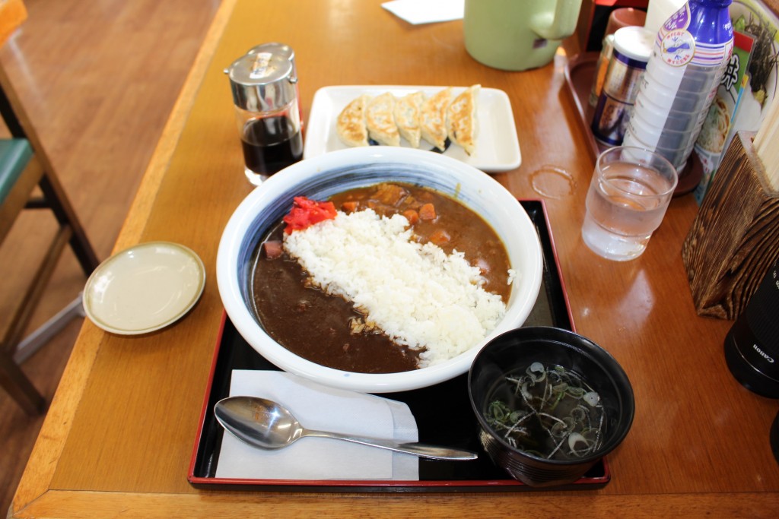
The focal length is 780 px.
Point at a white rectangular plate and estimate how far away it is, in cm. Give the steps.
Pixel: (487, 140)
Opposite edges: (311, 112), (515, 134)
Size in the image = √((515 - 311)² + (134 - 112)²) = 205 px
Physical size ≈ 19.7 cm
Distance = focal length × physical size / size in the image = 780 × 19.7 / 205 = 75.0 cm
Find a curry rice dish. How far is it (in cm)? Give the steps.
Pixel: (381, 280)
Opposite edges: (252, 284), (512, 272)
Size in the image = √((512 - 252)² + (284 - 272)²) = 260 px
Physical size ≈ 19.6 cm
Distance = focal length × physical size / size in the image = 780 × 19.6 / 260 = 58.8 cm
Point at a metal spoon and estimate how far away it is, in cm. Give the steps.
Pixel: (288, 428)
Opposite edges: (214, 412), (475, 457)
Size in the image = √((475 - 214)² + (457 - 412)²) = 265 px
Physical size ≈ 17.4 cm
Distance = focal length × physical size / size in the image = 780 × 17.4 / 265 = 51.2 cm
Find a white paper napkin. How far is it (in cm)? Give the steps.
Pixel: (326, 419)
Opposite edges: (225, 431), (417, 440)
Size in the image = √((417 - 225)² + (440 - 431)²) = 192 px
Physical size ≈ 12.7 cm
Distance = focal length × physical size / size in the image = 780 × 12.7 / 192 = 51.6 cm
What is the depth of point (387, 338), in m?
0.56
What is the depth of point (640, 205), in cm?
60.8
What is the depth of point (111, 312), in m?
0.58
